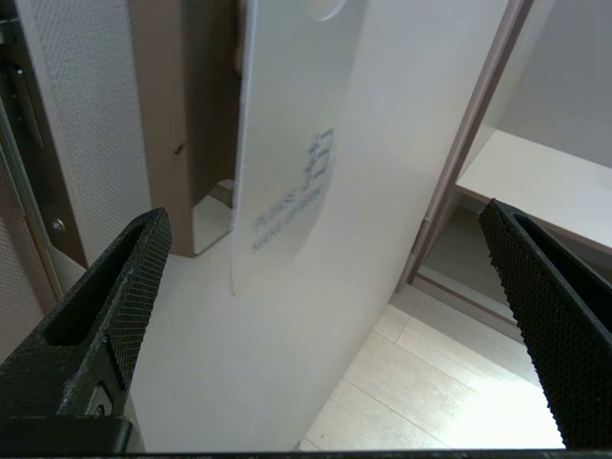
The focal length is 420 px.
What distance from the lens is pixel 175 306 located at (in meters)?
0.278

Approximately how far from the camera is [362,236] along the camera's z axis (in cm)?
65.2

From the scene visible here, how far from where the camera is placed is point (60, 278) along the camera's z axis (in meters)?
0.200

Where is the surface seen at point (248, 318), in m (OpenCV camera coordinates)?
(-0.056, 0.087, 0.403)

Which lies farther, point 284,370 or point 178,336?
point 284,370

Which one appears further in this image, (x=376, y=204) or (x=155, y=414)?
(x=376, y=204)

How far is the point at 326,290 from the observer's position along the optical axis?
60.1cm

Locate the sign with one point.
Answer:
(290, 160)

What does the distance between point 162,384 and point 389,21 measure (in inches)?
14.72

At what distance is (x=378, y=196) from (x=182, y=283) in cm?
41.8

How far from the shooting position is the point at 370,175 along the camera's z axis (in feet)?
1.809

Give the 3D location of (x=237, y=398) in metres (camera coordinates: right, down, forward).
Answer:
(-0.078, 0.192, 0.468)

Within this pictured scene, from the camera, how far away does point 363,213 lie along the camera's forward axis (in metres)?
0.603

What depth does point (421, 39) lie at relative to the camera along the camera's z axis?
18.89 inches

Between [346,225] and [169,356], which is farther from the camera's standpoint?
[346,225]

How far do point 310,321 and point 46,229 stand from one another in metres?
0.449

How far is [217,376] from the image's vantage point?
399 mm

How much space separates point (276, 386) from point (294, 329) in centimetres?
10.4
